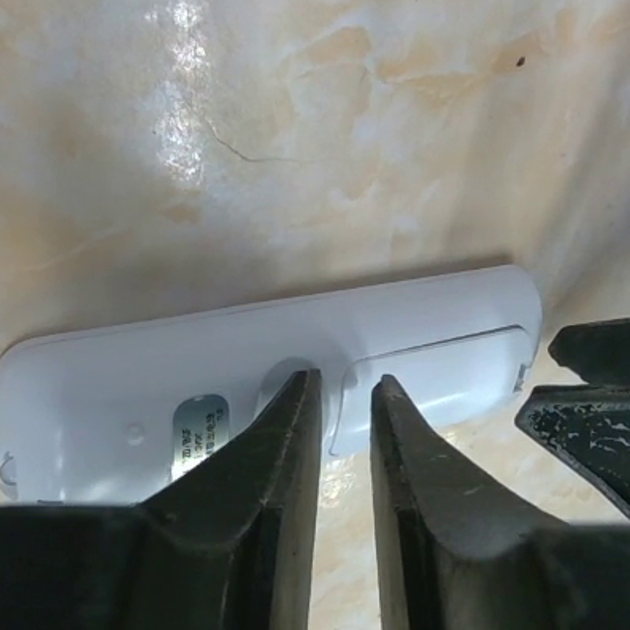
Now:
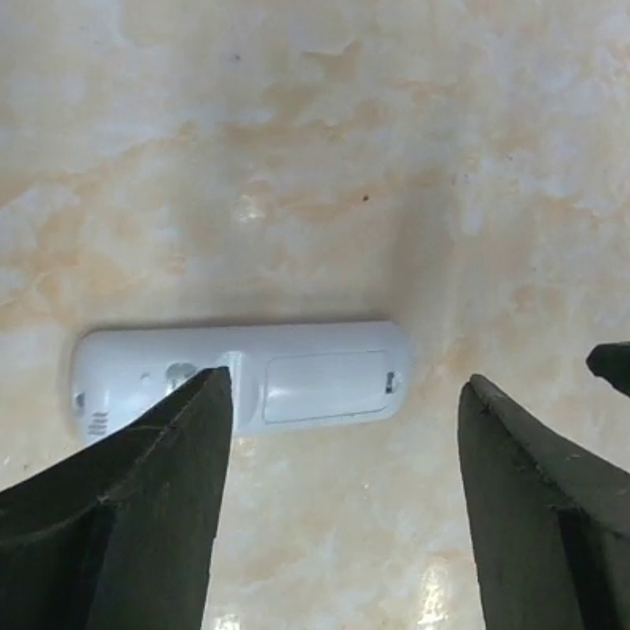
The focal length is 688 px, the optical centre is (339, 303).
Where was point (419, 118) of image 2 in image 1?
out of view
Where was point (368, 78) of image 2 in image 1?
out of view
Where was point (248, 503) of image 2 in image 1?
hidden
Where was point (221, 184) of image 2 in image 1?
[278, 35]
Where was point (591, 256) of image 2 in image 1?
out of view
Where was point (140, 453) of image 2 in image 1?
on the gripper
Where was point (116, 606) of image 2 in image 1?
on the gripper
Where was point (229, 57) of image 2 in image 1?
out of view
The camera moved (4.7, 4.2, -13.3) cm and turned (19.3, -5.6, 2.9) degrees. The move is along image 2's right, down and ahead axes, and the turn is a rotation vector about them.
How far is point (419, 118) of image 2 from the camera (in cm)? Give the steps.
Same point in image 1: out of view, so can't triangulate
Depth by eye ≈ 30.7 cm
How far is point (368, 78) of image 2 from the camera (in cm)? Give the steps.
Same point in image 1: out of view, so can't triangulate
Depth by eye ≈ 29.1 cm
